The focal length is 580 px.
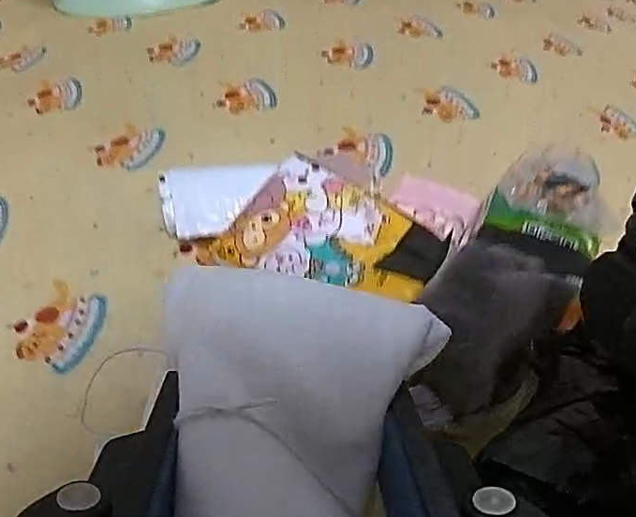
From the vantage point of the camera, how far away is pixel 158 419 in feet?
0.310

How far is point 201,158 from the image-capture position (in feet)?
0.905

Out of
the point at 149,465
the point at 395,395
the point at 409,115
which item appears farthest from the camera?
the point at 409,115

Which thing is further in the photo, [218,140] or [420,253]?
[218,140]

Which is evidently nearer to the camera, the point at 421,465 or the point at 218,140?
the point at 421,465

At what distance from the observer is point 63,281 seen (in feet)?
0.708

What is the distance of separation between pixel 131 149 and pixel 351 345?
20.8cm

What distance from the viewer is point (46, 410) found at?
0.175 m

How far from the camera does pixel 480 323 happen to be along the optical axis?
0.487ft

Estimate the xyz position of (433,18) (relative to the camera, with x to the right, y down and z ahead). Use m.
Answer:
(0.094, -0.190, 0.426)

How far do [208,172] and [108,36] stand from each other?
22.0 cm

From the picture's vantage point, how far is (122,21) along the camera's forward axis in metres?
0.401

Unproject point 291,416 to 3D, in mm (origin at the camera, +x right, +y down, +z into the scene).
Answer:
(-5, 29, 103)

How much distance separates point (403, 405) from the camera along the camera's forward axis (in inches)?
4.25

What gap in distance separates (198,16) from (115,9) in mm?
69

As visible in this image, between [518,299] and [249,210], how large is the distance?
0.102m

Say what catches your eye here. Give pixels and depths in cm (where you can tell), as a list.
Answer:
- grey cloth (498,317): 14.8 cm
- clear green-labelled bag (550,196)
- grey-white cloth pouch (283,429): 10.1 cm
- colourful cartoon packet (301,224): 19.9 cm
- yellow tablecloth (179,74): 33.9 cm

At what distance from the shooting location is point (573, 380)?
0.116 m
